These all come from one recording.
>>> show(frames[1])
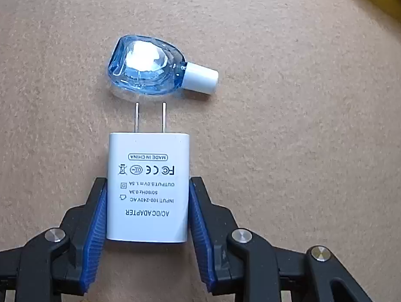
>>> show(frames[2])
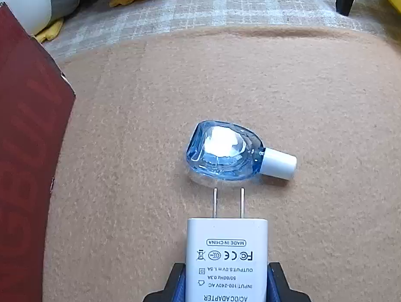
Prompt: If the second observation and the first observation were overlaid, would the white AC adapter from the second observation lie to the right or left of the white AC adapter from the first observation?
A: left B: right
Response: B

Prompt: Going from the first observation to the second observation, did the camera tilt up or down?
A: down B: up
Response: B

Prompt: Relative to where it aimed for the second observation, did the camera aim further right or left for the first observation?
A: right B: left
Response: A

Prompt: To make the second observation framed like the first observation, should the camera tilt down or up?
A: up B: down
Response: B

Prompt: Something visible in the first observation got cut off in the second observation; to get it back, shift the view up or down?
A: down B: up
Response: A

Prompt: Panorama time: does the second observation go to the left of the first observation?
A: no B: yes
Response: B

